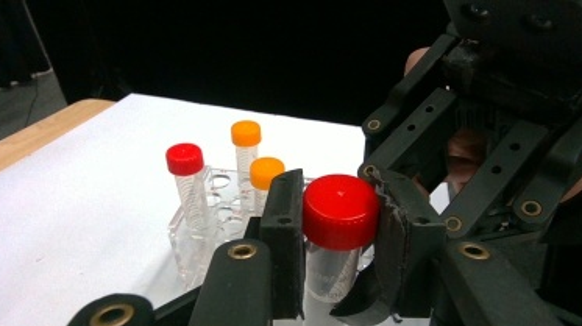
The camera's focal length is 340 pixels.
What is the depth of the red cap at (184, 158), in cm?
18.9
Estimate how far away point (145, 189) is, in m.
0.37
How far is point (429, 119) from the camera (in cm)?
13.5
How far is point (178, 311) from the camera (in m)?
0.07
